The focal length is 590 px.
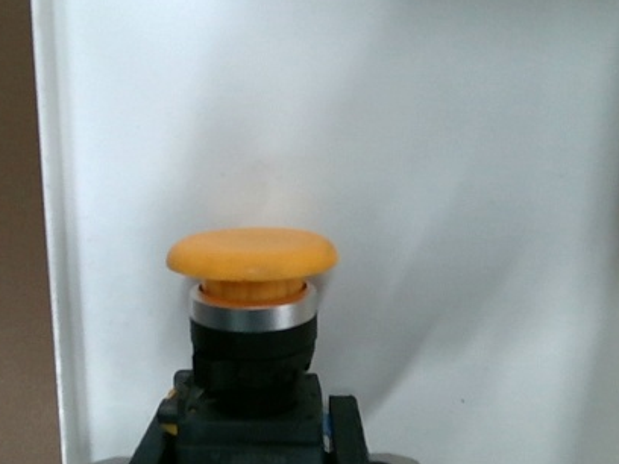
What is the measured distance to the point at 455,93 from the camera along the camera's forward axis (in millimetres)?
166

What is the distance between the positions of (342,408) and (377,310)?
50 mm

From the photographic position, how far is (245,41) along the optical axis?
6.52 inches

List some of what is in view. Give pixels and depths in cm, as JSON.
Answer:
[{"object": "yellow button", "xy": [249, 300], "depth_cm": 14.3}]

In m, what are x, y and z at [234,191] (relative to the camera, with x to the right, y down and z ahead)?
(-0.024, -0.013, 0.183)

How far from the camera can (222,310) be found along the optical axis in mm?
139

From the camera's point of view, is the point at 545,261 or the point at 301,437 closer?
the point at 301,437

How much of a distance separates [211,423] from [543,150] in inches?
4.65

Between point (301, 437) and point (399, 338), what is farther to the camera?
point (399, 338)

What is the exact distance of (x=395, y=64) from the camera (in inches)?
6.46

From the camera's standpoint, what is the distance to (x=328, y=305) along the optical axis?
19.1cm

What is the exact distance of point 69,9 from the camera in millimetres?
160

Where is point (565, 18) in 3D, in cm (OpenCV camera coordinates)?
(7.0, -5.9, 16.0)

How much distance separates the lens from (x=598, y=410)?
0.20 meters

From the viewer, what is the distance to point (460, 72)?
0.16m

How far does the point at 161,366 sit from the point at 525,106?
0.14 meters

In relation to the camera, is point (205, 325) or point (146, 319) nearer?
point (205, 325)

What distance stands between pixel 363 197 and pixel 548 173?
0.179ft
